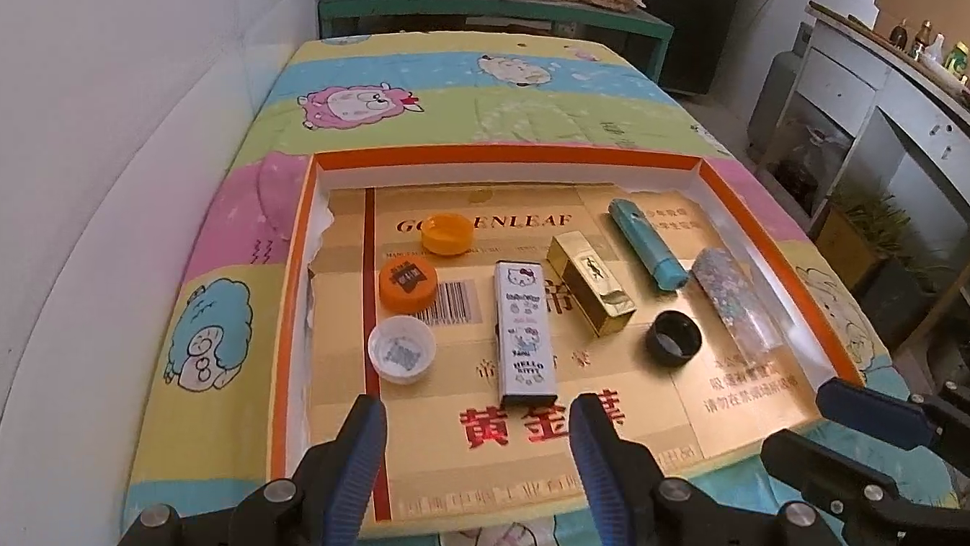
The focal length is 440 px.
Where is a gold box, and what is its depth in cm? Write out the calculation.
Location: (571, 256)
Edges: (559, 234), (622, 328)
Span in the image = √((622 - 559)² + (328 - 234)²) = 113 px
True span ≈ 6.2 cm
Depth = focal length × true span / span in the image = 440 × 6.2 / 113 = 24.1 cm
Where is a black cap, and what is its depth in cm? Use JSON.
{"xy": [675, 337], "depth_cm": 22.2}
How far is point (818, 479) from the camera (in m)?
0.102
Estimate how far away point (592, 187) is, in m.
0.322
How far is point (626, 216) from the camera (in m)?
0.278
